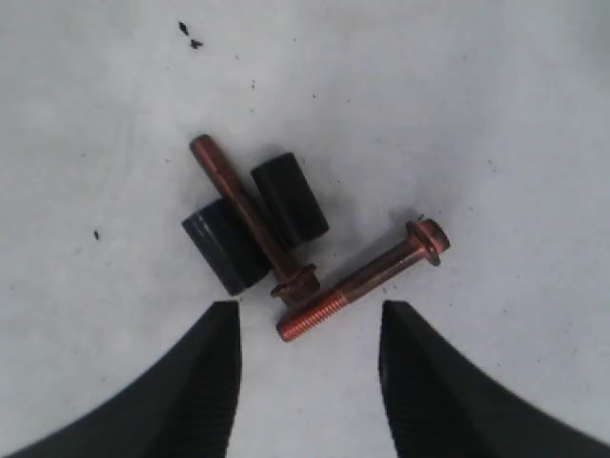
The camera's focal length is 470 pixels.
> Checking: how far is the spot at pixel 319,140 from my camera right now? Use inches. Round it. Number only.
7
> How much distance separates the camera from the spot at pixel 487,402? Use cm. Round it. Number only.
7
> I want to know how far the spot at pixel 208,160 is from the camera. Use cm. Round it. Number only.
17
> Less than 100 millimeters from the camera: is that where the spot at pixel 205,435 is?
yes
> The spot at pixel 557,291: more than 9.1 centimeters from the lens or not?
yes
